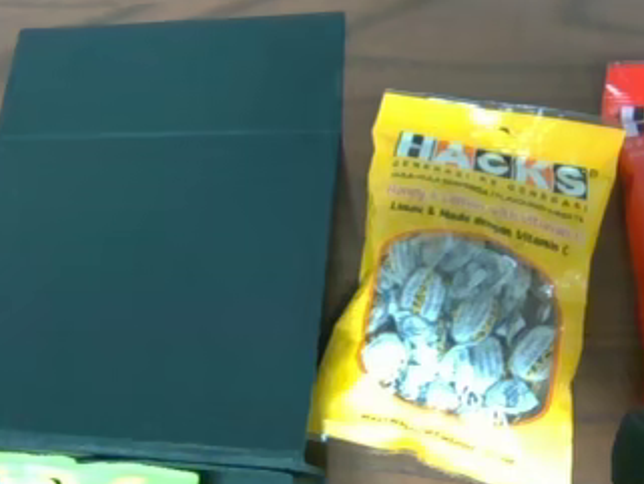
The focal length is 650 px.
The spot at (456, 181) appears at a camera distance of 29.8 centimetres.
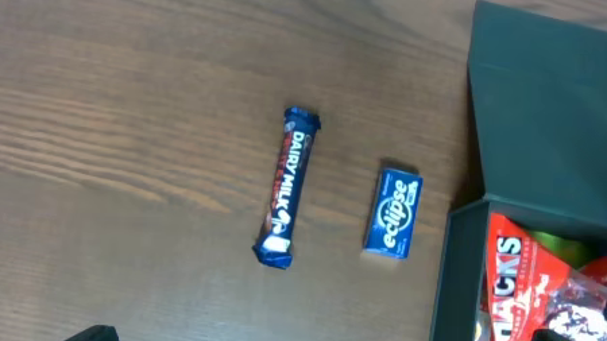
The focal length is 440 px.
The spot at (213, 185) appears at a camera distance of 41.2 centimetres.
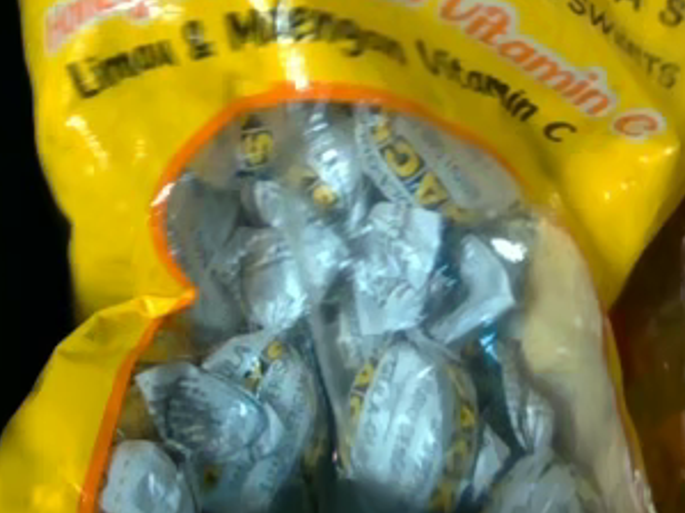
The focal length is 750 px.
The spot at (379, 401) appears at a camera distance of 8.5 centimetres.
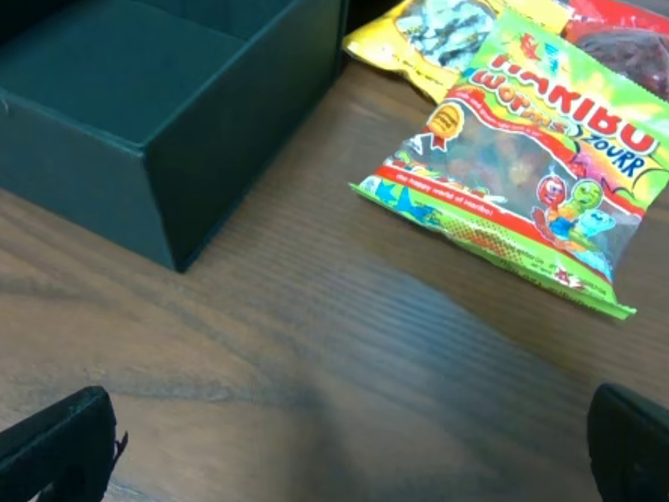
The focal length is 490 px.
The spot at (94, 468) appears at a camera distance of 9.2 centimetres.
